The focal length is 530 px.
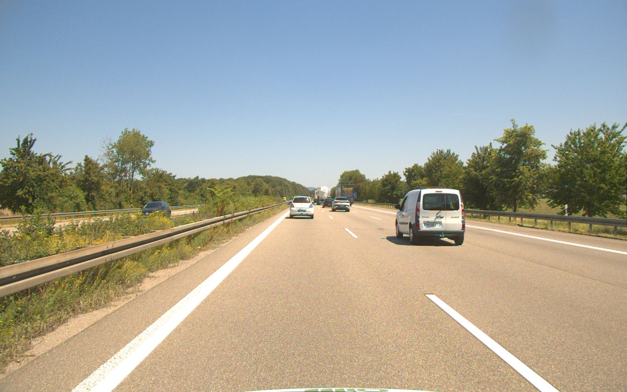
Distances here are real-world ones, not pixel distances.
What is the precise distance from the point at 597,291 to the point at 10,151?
54.2 m

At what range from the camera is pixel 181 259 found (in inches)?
498

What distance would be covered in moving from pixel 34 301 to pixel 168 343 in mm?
1885

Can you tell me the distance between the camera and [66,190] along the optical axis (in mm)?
56390

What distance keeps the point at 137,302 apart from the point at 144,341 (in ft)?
7.17

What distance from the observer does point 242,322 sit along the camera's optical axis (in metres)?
6.51

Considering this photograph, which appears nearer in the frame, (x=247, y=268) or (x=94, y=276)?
(x=94, y=276)

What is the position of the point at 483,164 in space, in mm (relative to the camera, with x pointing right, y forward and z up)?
(15956, 50976, 2626)

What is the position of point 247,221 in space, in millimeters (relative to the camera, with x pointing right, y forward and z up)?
(-3749, 27743, -1425)

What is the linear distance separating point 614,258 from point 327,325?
421 inches

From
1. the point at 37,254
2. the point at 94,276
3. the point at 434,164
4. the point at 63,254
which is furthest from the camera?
the point at 434,164

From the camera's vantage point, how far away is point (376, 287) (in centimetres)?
904

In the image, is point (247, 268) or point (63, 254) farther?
point (247, 268)

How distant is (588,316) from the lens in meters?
7.03

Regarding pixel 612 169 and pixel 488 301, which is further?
pixel 612 169

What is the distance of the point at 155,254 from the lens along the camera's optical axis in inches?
442

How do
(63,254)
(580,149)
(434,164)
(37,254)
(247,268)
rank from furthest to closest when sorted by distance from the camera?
1. (434,164)
2. (580,149)
3. (247,268)
4. (63,254)
5. (37,254)

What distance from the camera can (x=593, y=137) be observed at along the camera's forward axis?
34.1 metres

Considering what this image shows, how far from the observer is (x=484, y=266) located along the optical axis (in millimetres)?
11945

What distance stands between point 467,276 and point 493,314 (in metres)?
3.50

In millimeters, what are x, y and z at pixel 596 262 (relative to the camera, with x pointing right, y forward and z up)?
(6863, 13041, -1640)

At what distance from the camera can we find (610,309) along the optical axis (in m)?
7.45

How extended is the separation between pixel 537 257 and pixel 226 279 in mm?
8461
